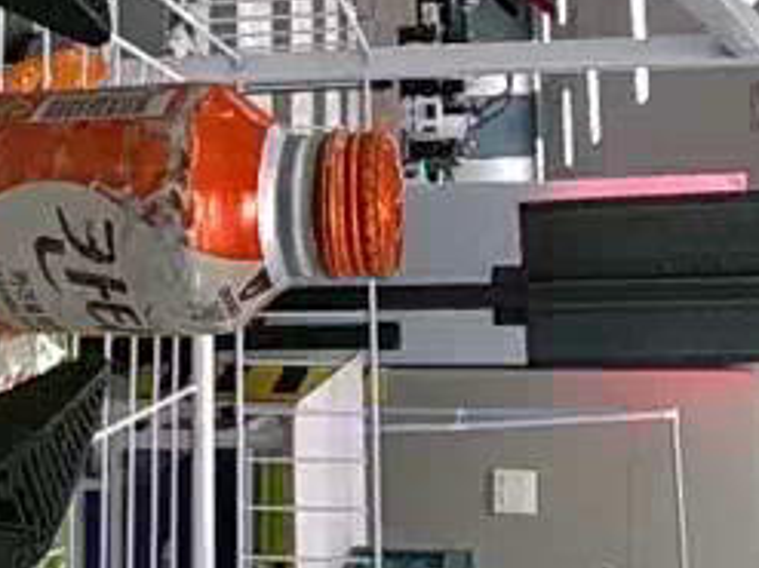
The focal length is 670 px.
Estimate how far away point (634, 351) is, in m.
1.253
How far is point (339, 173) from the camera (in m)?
0.155
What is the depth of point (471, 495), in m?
1.938
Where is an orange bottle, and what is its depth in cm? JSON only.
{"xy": [109, 210], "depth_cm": 14.4}
